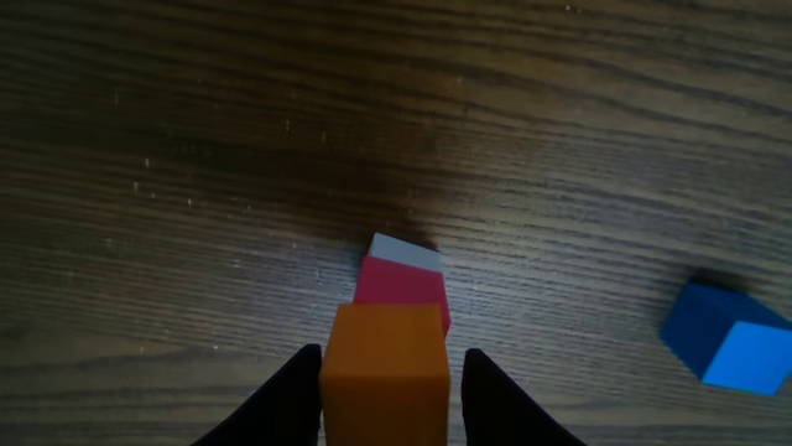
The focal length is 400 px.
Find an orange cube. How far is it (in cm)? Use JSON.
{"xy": [384, 378], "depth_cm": 7.7}
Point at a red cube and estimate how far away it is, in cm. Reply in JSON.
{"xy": [401, 285], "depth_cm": 11.9}
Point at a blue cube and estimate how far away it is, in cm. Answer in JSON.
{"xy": [728, 337], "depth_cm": 13.2}
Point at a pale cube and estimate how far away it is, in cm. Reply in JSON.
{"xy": [406, 252], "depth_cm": 14.2}
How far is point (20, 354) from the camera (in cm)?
17.8
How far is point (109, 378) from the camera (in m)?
0.181
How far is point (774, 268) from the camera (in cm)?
15.0
